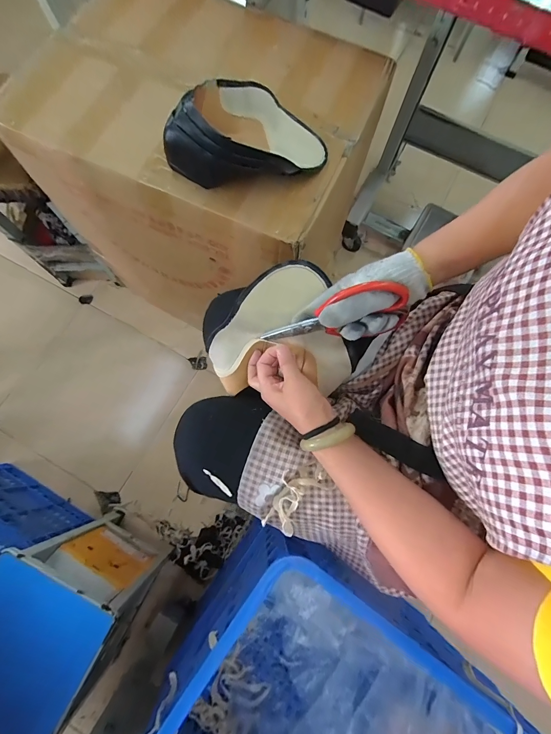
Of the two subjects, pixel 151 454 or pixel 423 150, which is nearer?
pixel 151 454

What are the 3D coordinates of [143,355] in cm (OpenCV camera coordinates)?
(-44.1, -3.8, 106.3)

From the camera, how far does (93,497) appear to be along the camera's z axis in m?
1.003

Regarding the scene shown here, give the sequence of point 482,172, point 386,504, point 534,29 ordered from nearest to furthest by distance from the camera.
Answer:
point 386,504 < point 534,29 < point 482,172

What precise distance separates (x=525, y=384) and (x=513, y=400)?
12 millimetres

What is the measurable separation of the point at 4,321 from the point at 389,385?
1361 millimetres

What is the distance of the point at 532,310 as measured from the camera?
0.208m

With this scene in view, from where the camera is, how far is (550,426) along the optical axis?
0.594 feet

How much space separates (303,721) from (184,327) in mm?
1053

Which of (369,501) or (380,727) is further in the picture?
(380,727)

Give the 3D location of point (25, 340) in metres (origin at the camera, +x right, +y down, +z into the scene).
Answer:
(-0.876, -0.094, 1.117)

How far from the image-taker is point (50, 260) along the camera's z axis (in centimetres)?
101.0

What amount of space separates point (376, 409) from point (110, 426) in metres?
0.860

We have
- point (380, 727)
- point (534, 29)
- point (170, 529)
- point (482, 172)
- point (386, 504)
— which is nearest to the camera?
point (386, 504)

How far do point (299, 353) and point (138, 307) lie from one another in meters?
0.921

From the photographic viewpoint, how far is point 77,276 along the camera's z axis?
115.2cm

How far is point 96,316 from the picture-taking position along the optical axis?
111.2 cm

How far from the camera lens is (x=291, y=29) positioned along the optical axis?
637 mm

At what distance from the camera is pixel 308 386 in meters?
0.372

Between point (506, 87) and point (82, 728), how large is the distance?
9.622 feet

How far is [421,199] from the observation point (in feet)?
4.116

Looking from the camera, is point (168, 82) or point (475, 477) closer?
point (475, 477)

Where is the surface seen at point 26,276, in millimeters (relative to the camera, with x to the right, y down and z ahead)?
(-921, -334, 1176)
